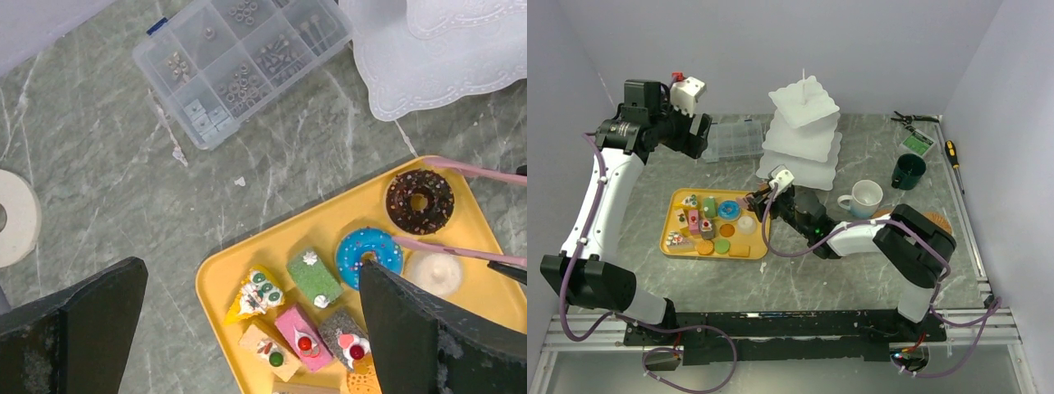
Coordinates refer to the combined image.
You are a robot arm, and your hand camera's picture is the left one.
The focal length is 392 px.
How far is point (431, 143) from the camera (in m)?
0.417
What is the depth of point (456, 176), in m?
0.406
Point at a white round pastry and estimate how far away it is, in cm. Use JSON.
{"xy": [434, 271], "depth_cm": 38.6}
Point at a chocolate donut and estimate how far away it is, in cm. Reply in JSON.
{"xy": [419, 201], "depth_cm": 39.4}
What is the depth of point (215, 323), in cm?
43.6
